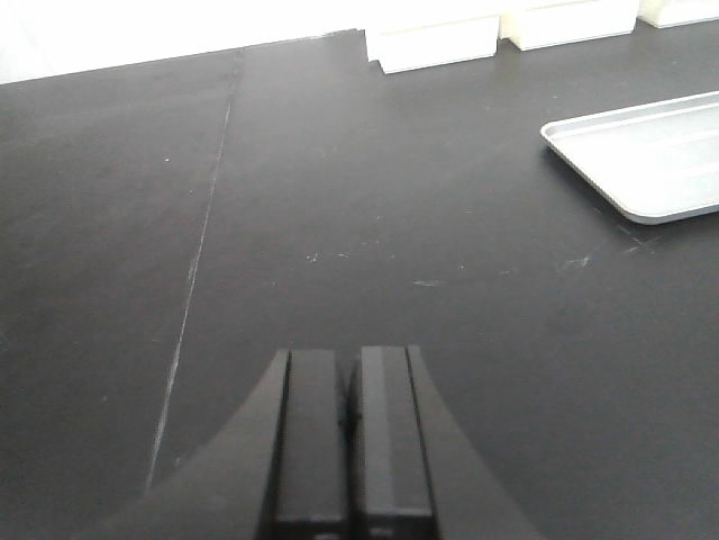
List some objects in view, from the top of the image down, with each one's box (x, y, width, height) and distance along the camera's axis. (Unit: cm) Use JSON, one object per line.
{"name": "white plastic bin", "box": [365, 0, 135, 73], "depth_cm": 59.3}
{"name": "silver metal tray", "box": [541, 91, 178, 133], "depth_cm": 39.4}

